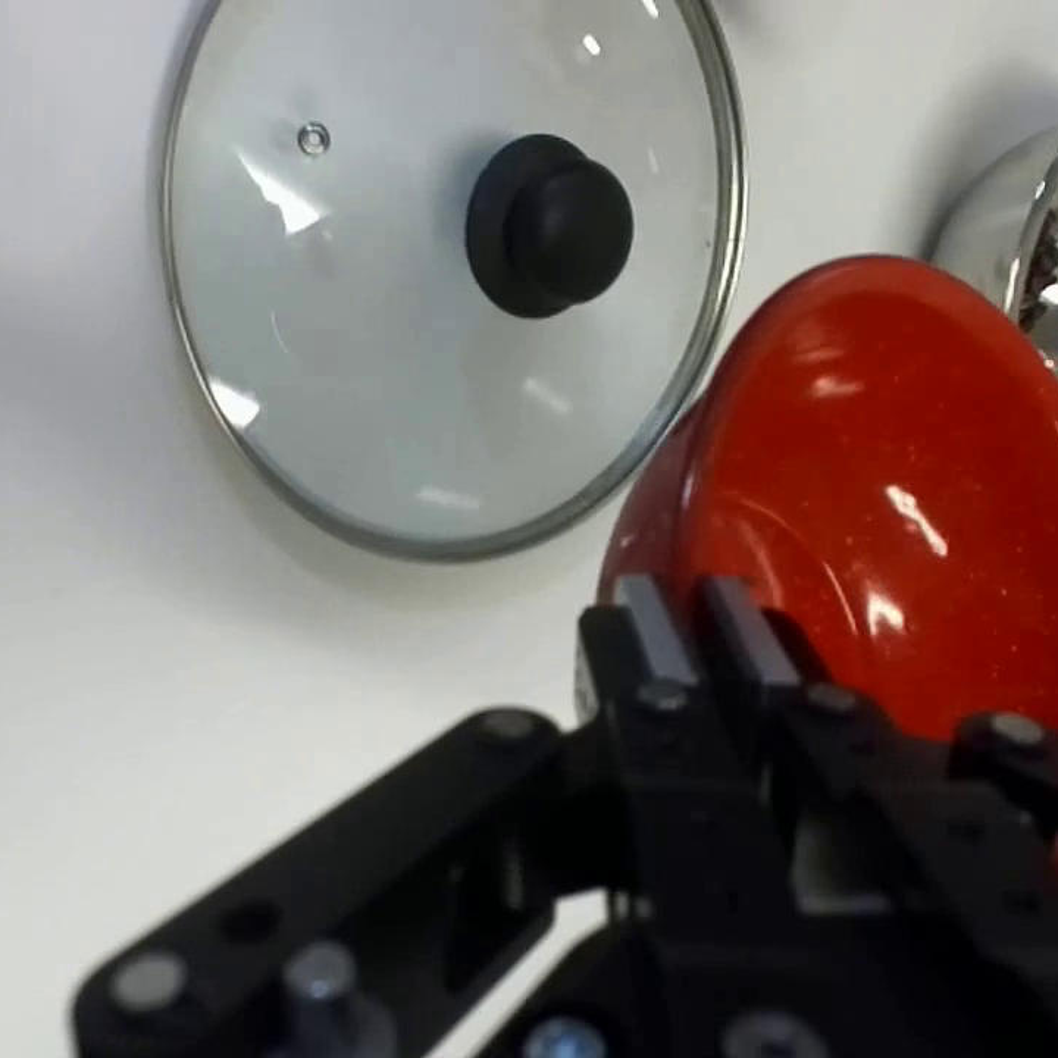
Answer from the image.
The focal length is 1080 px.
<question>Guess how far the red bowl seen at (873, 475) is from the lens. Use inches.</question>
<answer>About 9.9 in from the camera.</answer>
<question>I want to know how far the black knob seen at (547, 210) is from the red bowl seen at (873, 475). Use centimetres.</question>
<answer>Approximately 14.4 cm.</answer>
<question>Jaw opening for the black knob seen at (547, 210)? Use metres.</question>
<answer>Just about 0.056 m.</answer>
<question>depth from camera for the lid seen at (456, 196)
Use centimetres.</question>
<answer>I'd say 37.7 cm.</answer>
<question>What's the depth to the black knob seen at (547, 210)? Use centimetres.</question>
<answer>About 34.0 cm.</answer>
